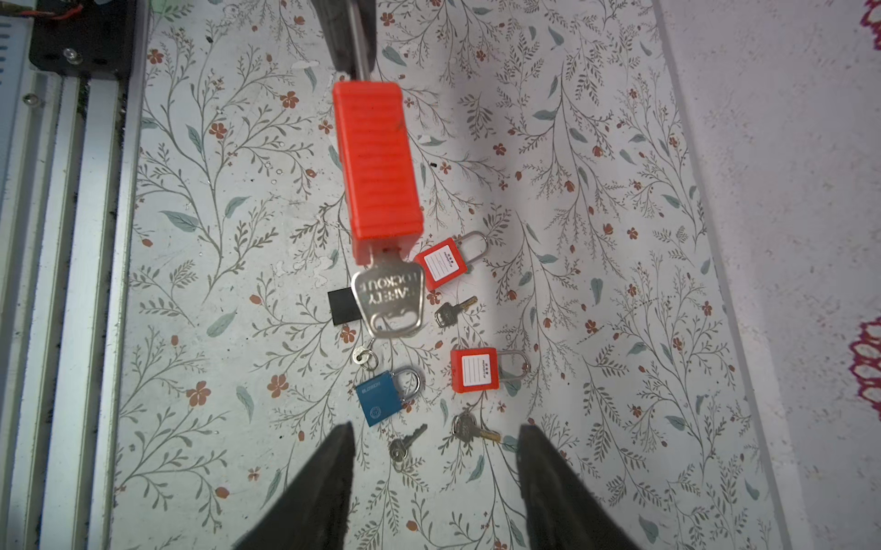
<question>Sweeping left in the camera image, does the gripper travel away from or toward the blue padlock near x=381, y=399?</question>
<answer>toward</answer>
<question>To stretch a string straight from the camera to one object, which needs the longer string, the key near x=448, y=312 or the orange lock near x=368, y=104?</question>
<answer>the key</answer>
